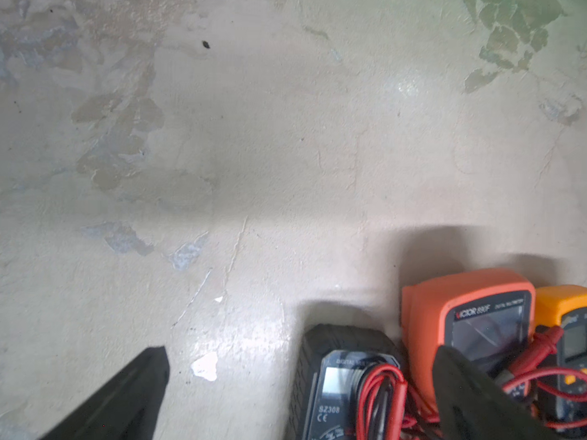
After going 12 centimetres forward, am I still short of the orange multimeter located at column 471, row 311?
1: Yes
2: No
2: No
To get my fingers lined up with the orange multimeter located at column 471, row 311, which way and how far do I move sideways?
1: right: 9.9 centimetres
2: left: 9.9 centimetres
1: right: 9.9 centimetres
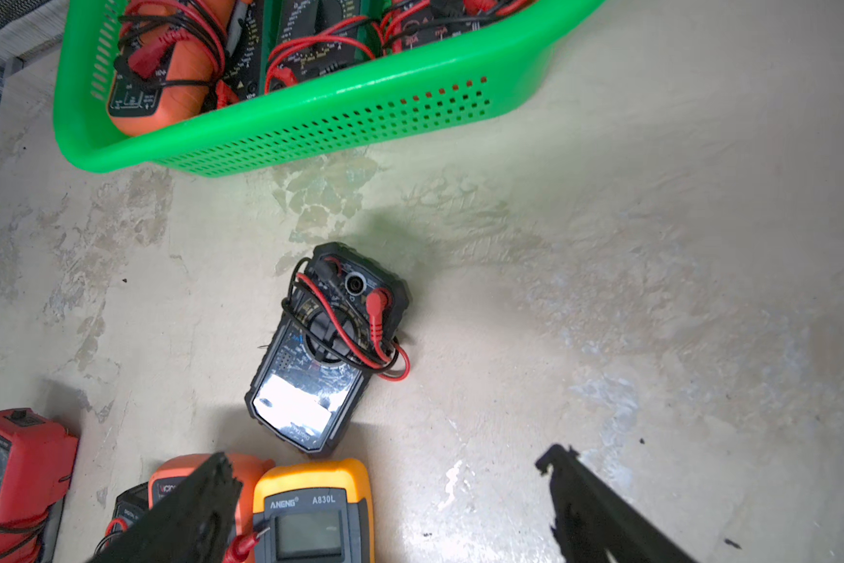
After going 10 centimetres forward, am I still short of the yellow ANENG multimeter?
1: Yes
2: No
2: No
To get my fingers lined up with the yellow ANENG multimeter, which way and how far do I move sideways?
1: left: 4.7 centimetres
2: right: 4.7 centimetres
1: left: 4.7 centimetres
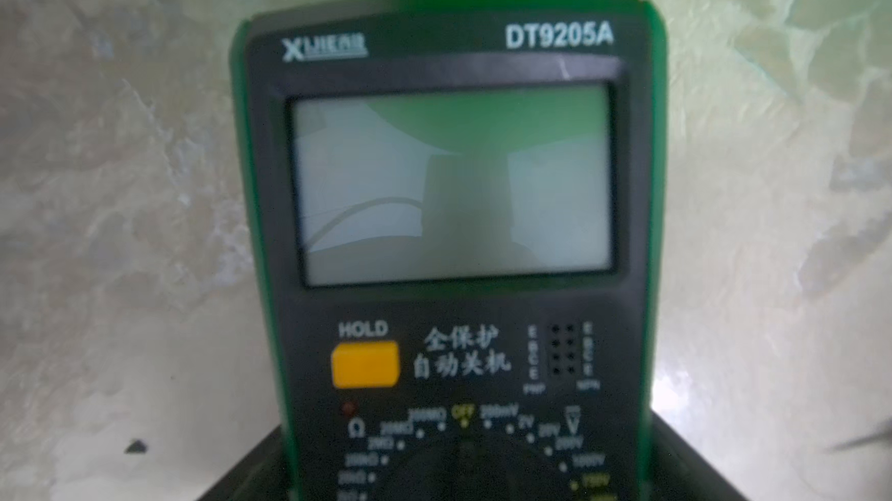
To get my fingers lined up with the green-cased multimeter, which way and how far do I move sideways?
Left: 0.5 centimetres
